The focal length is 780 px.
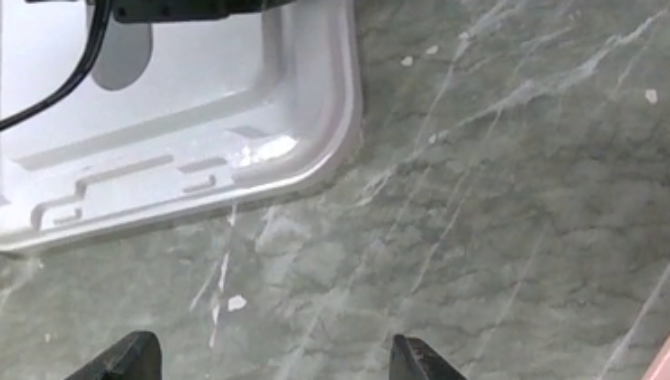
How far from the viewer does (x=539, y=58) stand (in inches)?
11.79

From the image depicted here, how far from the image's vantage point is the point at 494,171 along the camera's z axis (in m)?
0.296

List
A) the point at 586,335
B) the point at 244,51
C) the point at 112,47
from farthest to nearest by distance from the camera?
the point at 112,47
the point at 244,51
the point at 586,335

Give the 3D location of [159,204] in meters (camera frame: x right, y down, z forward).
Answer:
(-0.080, 0.007, 0.351)

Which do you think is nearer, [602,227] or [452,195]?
[602,227]

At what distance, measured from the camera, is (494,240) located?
11.39 inches

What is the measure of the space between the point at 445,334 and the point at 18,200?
225 millimetres

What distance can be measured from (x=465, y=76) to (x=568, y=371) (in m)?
0.118

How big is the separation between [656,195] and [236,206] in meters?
0.166

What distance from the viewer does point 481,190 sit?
296 millimetres

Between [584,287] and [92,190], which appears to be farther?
[92,190]

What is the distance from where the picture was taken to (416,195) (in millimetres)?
306

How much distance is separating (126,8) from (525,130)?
149 millimetres

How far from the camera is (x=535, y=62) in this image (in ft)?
0.985

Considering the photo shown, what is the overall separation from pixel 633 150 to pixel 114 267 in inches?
8.92

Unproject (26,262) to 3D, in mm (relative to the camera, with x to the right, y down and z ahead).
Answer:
(-154, 36, 382)

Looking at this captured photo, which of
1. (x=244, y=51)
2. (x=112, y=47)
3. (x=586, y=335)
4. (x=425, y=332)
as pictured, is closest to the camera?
(x=586, y=335)

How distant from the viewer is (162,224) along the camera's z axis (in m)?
0.353

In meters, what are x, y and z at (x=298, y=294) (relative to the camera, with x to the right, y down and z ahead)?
(-0.015, 0.043, 0.316)

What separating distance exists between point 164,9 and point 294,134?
88mm

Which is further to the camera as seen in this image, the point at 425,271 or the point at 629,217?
the point at 425,271

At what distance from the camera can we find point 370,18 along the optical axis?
0.334m

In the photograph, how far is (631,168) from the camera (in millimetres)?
276
